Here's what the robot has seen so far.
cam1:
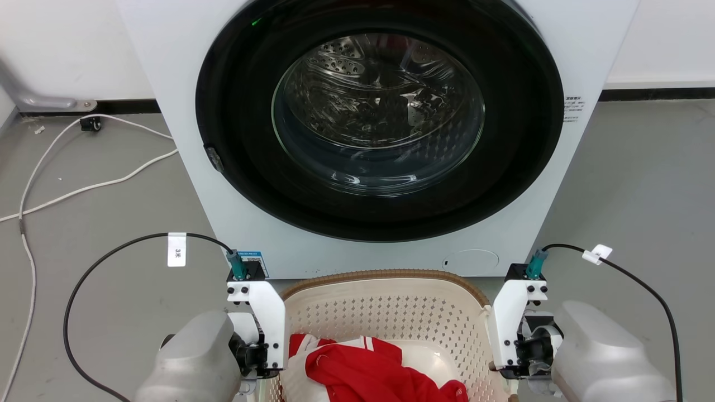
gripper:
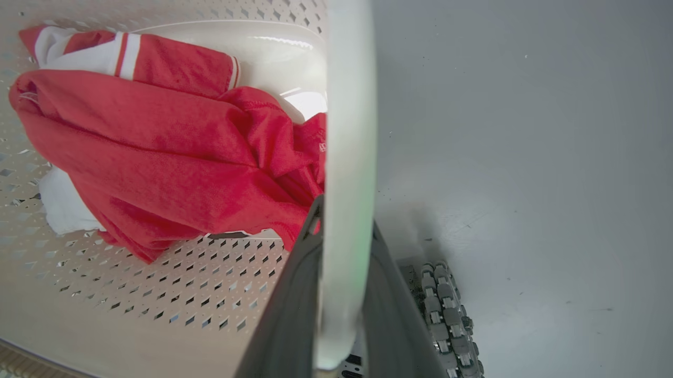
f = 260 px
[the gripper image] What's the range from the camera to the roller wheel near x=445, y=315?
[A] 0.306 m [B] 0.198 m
[A]
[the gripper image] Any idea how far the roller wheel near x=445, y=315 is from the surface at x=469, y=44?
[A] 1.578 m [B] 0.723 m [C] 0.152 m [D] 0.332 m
[D]
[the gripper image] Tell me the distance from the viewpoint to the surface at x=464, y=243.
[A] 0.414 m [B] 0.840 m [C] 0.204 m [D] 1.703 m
[A]
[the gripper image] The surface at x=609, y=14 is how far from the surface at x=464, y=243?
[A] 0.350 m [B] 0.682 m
[A]
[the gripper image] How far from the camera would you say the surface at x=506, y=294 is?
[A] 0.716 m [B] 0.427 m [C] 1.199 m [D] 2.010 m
[B]
